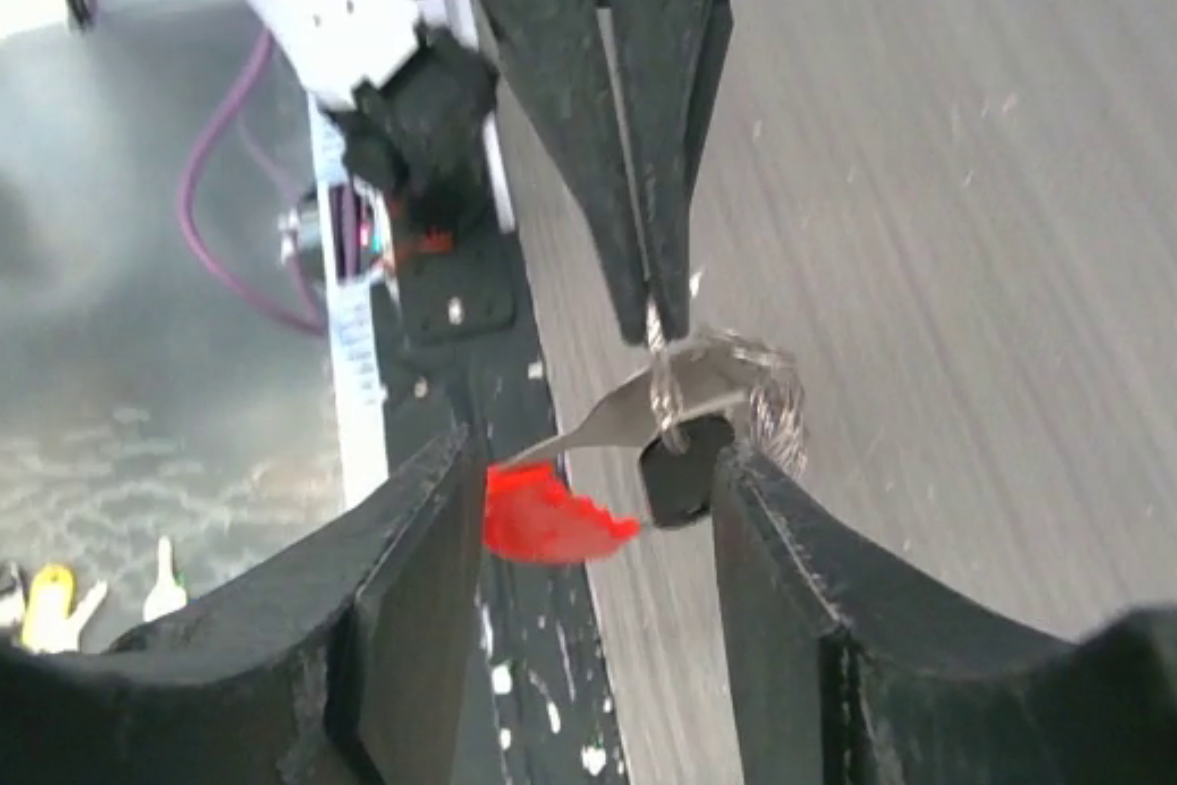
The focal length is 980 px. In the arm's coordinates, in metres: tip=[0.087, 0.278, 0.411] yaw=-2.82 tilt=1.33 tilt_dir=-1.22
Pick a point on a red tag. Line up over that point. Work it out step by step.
Red tag: at (543, 507)
Going straight down, the gripper lands at: (675, 714)
Gap right in the image ≈ -0.023 m
Gap up in the image ≈ 0.021 m
Image right, in the arm's axes = (cos(yaw), sin(yaw)) = (cos(-2.82), sin(-2.82)) = (-0.949, -0.316)
Image up, in the arm's axes = (-sin(yaw), cos(yaw)) = (0.316, -0.949)
Move = gap right × image right + gap up × image up = -0.023 × (-0.949, -0.316) + 0.021 × (0.316, -0.949) = (0.028, -0.013) m
Target = tip + move = (0.087, 0.278) + (0.028, -0.013) = (0.115, 0.265) m
Length of the move = √(0.028² + (-0.013)²) = 0.031 m
Lined up before moving (within 0.02 m)? 0.031 ≥ 0.02, so no
